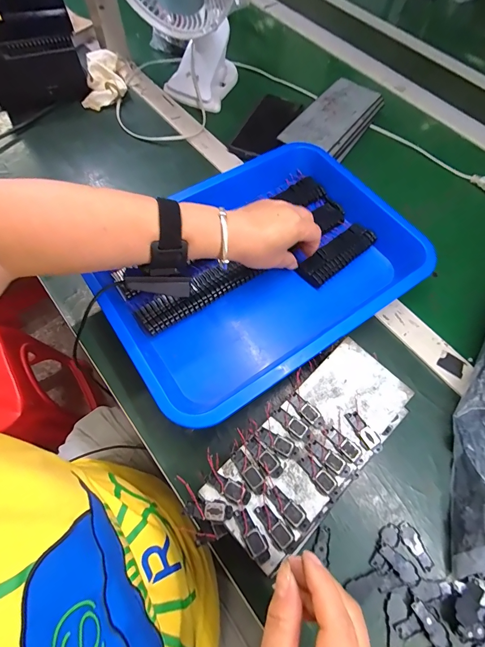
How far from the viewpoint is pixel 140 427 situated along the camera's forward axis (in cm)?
33.9

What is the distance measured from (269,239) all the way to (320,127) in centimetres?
31.1

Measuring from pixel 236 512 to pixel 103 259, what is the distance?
0.797 feet

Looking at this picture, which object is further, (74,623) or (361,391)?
(361,391)

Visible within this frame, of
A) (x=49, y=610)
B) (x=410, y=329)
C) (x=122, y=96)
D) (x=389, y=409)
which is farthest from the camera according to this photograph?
(x=122, y=96)

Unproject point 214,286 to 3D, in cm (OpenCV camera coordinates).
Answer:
(-3.3, -4.4, 39.2)

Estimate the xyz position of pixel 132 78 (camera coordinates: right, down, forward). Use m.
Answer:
(-0.199, -0.439, 0.591)

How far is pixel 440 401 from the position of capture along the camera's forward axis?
360 millimetres

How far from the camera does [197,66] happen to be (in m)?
0.552

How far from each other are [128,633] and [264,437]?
159mm

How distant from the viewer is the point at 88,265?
29.7 centimetres

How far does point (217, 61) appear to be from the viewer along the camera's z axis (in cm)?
54.7

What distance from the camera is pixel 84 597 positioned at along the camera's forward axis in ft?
0.675

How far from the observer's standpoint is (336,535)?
30.2 cm

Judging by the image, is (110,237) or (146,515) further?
(146,515)

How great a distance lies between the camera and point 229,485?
269 mm

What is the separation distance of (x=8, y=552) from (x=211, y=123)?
60.3 cm

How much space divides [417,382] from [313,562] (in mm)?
239

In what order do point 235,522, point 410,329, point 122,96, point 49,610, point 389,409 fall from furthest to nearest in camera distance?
point 122,96, point 410,329, point 389,409, point 235,522, point 49,610

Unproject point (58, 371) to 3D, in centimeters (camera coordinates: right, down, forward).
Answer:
(-63.8, 16.8, 114.4)

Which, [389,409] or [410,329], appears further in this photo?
[410,329]

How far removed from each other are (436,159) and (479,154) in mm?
61

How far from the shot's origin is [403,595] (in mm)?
282
